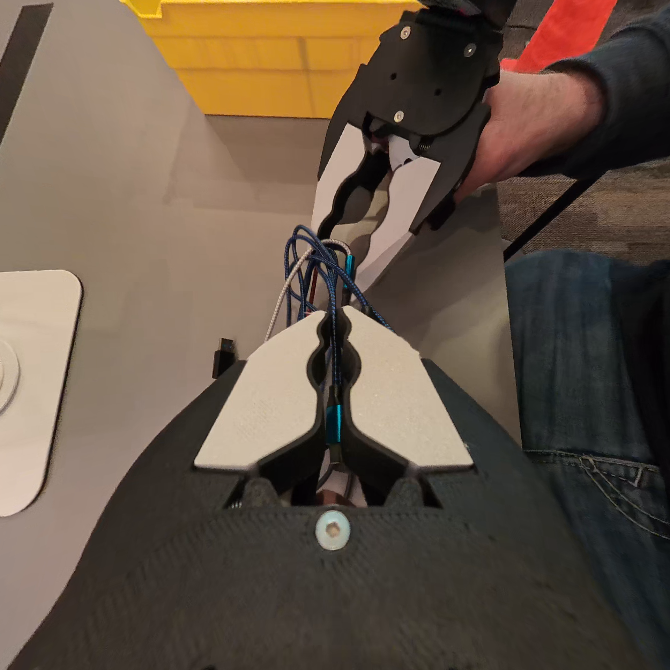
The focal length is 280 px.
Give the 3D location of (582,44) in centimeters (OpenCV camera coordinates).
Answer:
(78.5, -91.8, 89.0)

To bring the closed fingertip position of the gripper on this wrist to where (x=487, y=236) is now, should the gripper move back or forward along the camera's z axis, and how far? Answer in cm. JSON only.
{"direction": "forward", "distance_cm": 12.5}

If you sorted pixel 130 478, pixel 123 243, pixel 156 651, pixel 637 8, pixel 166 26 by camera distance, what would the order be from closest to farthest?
pixel 156 651, pixel 130 478, pixel 166 26, pixel 123 243, pixel 637 8

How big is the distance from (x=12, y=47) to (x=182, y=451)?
2.126 feet

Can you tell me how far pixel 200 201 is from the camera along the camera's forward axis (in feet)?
0.983

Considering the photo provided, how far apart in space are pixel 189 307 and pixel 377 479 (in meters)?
0.262

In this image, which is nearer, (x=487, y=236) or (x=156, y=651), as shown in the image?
(x=156, y=651)

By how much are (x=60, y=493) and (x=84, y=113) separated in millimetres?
420

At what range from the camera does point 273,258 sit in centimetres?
27.9

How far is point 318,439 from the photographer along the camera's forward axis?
2.87 inches

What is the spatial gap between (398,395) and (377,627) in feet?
0.161

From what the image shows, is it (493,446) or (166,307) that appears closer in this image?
(493,446)

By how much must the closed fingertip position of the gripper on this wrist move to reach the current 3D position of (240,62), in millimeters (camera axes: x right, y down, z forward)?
(-88, -243, 119)

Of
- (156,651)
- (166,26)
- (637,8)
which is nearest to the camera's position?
(156,651)

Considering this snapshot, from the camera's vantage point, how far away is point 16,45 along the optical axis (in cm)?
37.5

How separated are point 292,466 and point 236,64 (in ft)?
1.163

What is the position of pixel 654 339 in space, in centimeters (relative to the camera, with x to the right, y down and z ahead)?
(25.9, 0.4, 22.8)

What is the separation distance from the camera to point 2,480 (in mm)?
246

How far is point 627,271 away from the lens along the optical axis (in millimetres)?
297

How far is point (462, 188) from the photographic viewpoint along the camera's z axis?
0.197 meters

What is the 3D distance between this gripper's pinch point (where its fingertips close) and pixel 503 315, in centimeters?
18.4

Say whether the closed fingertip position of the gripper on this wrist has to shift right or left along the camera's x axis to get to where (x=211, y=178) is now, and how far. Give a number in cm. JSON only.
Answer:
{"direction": "left", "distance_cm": 13.4}

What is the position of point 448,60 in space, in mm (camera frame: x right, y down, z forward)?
(61, -147, 151)

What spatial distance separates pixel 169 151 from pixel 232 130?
7.5cm

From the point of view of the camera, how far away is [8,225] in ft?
1.019

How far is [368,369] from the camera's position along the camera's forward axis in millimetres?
90

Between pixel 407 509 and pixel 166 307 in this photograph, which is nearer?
pixel 407 509
